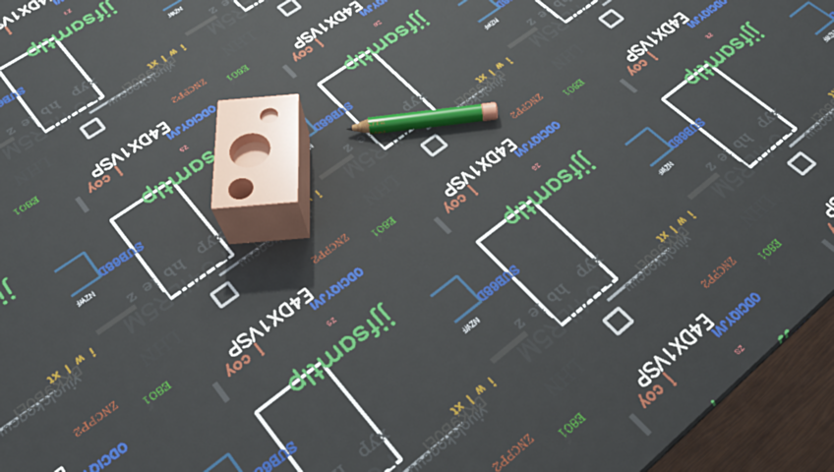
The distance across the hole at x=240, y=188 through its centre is 17 mm.
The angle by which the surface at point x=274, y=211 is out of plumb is 0°.
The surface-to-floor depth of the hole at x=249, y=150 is 11 mm.
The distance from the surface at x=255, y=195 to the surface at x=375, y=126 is 117 mm.
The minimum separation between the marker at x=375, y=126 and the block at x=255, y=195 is 29 mm.
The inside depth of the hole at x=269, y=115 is 4 mm.
